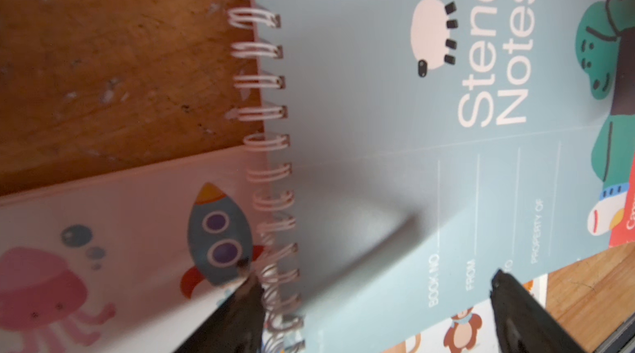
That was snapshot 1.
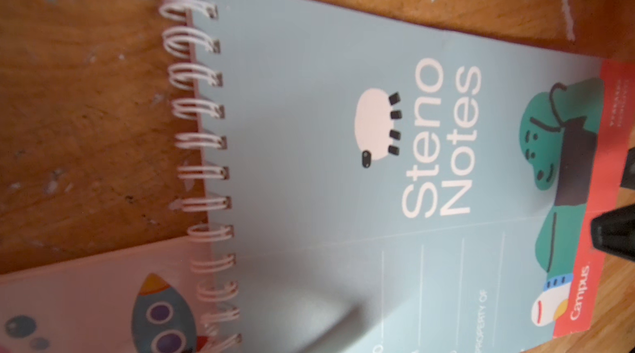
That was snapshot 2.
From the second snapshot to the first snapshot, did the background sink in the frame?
no
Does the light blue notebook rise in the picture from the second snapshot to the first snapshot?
yes
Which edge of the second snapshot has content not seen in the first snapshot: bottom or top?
top
